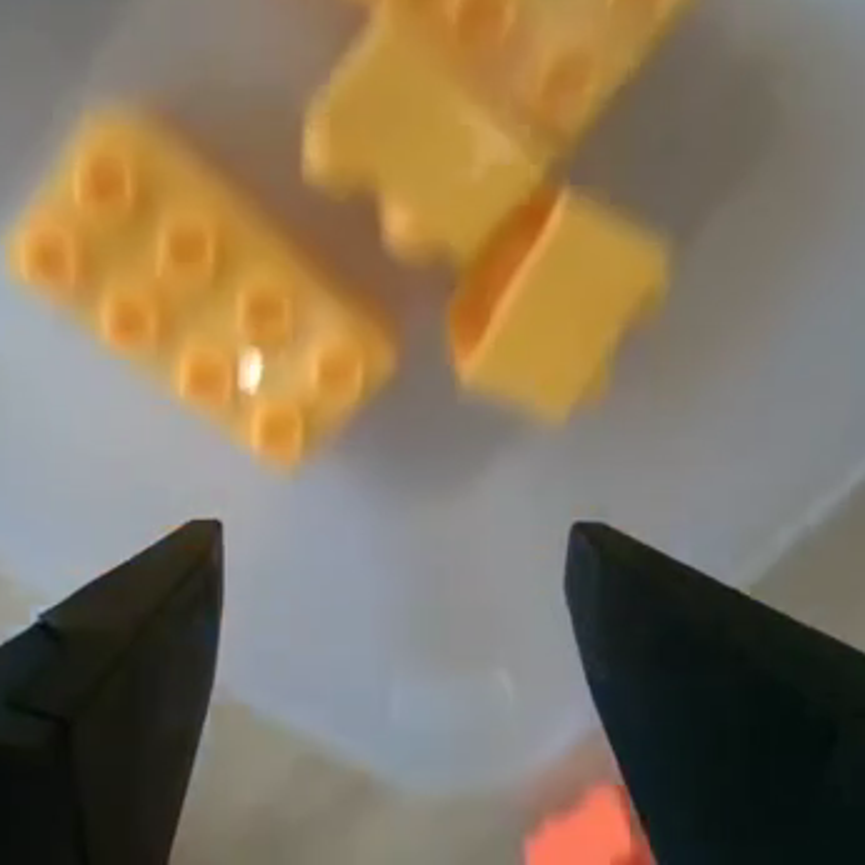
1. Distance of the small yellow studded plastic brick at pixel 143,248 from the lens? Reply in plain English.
Somewhere near 133 millimetres.
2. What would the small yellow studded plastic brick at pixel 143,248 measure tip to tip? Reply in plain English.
Looks like 63 millimetres.
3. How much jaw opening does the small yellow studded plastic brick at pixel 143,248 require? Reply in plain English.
Around 32 millimetres, I'd say.
